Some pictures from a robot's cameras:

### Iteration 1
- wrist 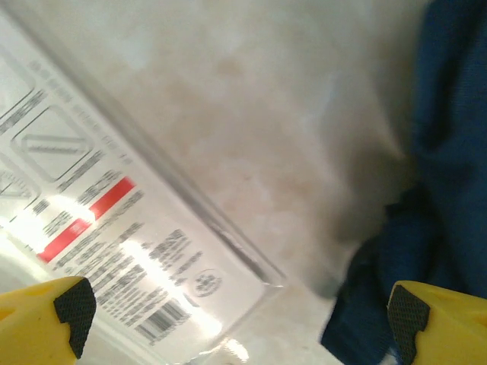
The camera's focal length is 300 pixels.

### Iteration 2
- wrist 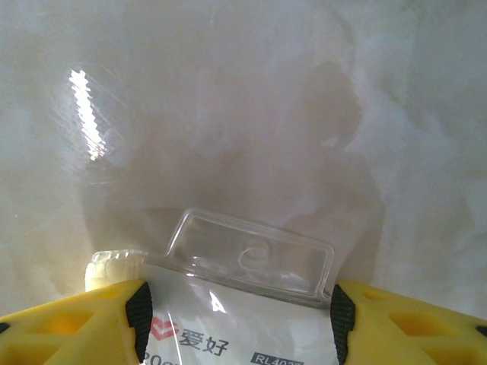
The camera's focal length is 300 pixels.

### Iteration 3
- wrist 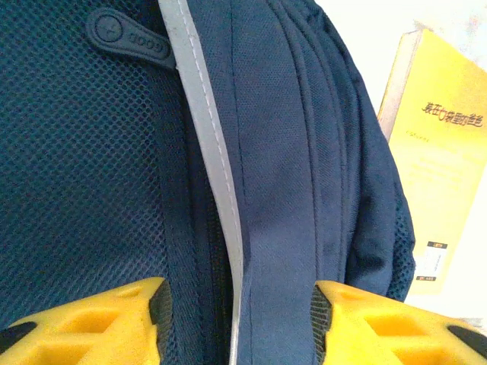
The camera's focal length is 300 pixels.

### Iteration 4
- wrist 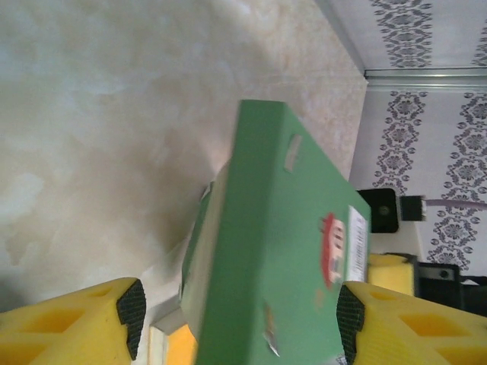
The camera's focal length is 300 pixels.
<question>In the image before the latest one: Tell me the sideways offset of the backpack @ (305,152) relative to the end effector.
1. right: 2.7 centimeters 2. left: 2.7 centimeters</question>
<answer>1</answer>
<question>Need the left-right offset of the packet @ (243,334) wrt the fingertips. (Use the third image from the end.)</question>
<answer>Right: 0.1 centimeters.</answer>
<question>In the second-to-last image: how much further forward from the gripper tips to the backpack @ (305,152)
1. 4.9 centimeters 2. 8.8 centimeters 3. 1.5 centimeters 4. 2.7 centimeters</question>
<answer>1</answer>
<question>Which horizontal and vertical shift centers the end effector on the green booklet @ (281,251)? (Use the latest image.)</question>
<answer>Right: 1.4 centimeters, then up: 0.7 centimeters.</answer>
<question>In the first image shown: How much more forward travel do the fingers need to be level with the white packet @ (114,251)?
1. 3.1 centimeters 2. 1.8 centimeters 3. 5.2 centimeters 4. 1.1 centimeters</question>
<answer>3</answer>
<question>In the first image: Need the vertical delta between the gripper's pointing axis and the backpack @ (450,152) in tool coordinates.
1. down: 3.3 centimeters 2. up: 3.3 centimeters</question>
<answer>2</answer>
